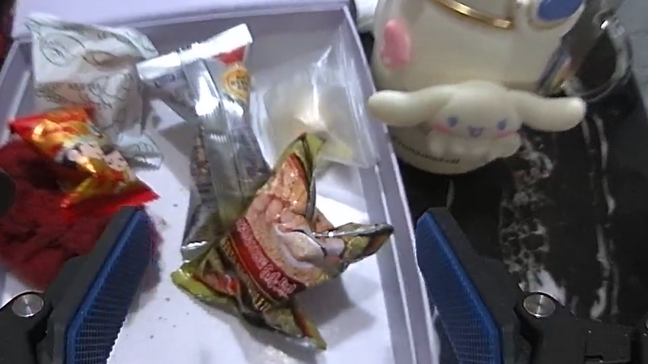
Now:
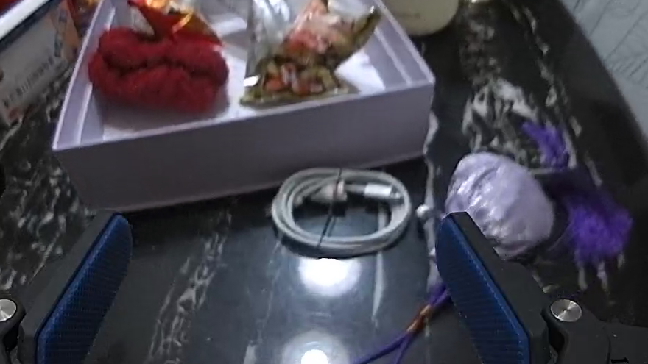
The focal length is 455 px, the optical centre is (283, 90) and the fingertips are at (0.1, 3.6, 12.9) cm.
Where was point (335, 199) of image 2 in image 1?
out of view
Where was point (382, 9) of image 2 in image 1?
[400, 193]
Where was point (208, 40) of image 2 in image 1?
[123, 200]
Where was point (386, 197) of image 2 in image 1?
out of view
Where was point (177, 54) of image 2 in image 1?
[69, 245]
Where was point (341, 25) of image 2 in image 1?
[322, 257]
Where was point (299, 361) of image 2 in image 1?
out of view
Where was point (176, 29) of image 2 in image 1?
[71, 199]
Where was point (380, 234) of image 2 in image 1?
out of view
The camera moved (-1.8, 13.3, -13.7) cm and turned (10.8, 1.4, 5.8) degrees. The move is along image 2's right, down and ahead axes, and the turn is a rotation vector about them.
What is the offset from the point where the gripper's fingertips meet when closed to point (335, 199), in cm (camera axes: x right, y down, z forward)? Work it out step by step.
In image 1: out of view, so can't triangulate
Depth ≈ 24.9 cm
Right of the camera = (x - centre x) × depth / focal length = (335 - 283) × 24.9 / 455 = 2.8 cm
Down from the camera = (y - centre y) × depth / focal length = (199 - 90) × 24.9 / 455 = 6.0 cm
Offset = (right, down, depth) - fingertips = (2.8, 6.0, 24.9) - (0.1, 3.6, 12.9) = (2.7, 2.4, 12.0) cm
Between the fingers? no
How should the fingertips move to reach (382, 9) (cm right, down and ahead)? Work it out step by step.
In image 1: (400, 193)
Lens distortion: small
Without the rotation = (400, 193) rotated by (-10.8, -1.4, -5.8) degrees = (410, 274)
Disparity in y = 274 - 9 = 265 px
Pixels from centre = 274 - 90 = 184 px
Depth = (focal length × move down - pixels from centre × move ahead) / disparity = (455 × 13.3 - 184 × (-13.7)) / 265 = (6051.5 - (-2520.8)) / 265 = 8572.3 / 265 = 32.3 cm
Right of the camera ≈ 7.2 cm
Down from the camera ≈ -5.9 cm
Offset = (right, down, depth) - fingertips = (7.2, -5.9, 32.3) - (0.1, 3.6, 12.9) = (7.1, -9.5, 19.4) cm
Between the fingers? no
